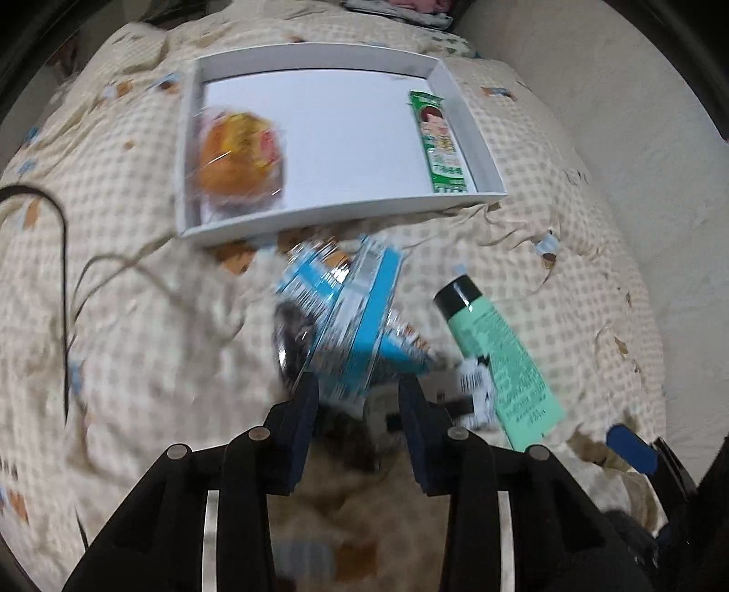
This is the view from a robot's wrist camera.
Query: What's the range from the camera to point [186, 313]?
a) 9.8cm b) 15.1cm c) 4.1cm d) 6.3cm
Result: b)
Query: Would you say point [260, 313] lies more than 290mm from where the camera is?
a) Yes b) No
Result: b)
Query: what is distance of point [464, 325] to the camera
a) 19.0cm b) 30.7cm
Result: a)
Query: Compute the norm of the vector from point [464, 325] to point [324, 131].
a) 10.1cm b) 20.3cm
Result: b)
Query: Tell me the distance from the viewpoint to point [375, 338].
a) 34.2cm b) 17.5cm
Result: b)
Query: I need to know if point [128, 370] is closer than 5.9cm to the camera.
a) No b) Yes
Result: a)
